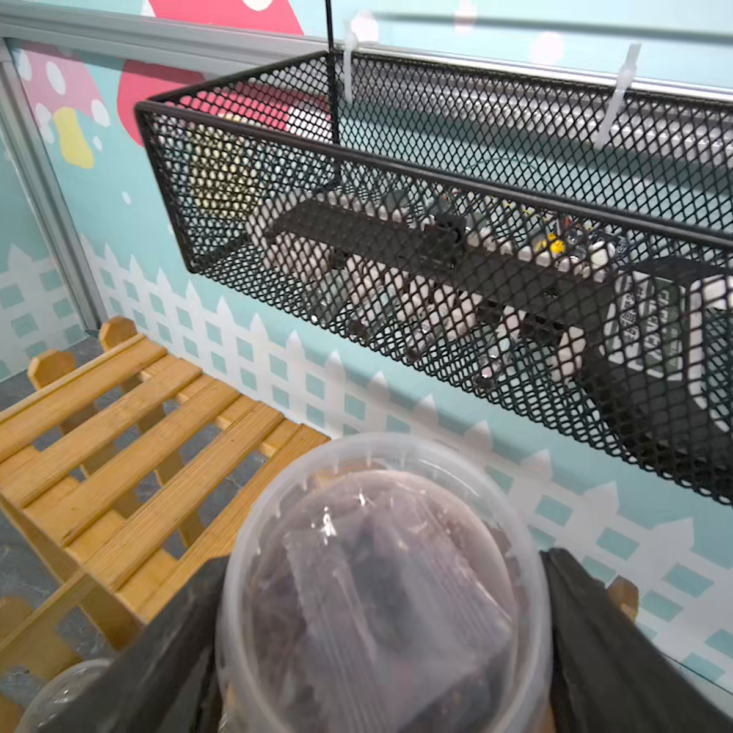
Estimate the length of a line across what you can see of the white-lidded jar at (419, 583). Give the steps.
Actual span ~ 6.7 cm
Endpoints: (225, 583), (545, 583)
Apparent span = 545 - 225 = 320 px
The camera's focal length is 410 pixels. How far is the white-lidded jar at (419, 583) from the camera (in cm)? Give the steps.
Distance from the camera = focal length * actual span / apparent span = 410 * 6.7 / 320 = 8.6 cm
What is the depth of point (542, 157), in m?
0.252
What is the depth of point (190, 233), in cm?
22.0
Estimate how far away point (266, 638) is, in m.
0.081
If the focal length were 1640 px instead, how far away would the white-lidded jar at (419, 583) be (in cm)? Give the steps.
Distance from the camera = focal length * actual span / apparent span = 1640 * 6.7 / 320 = 34.3 cm
